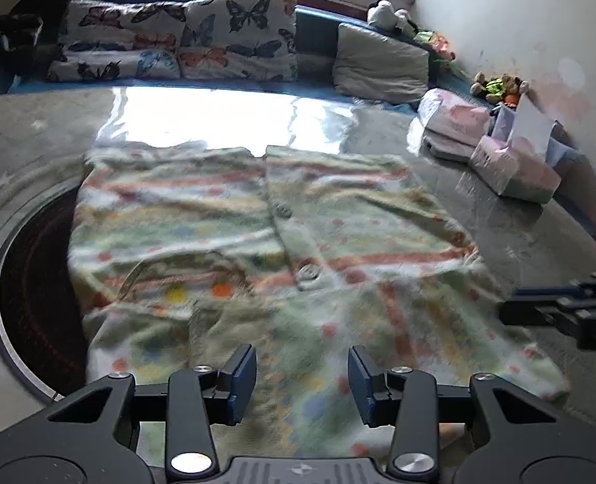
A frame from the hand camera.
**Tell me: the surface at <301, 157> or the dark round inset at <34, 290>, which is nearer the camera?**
the dark round inset at <34, 290>

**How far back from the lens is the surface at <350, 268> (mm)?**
271mm

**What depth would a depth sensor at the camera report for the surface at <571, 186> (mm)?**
1531mm

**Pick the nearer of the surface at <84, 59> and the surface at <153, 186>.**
the surface at <153, 186>

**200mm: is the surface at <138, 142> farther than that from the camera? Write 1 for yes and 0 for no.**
1

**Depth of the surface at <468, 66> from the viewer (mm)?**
2113mm

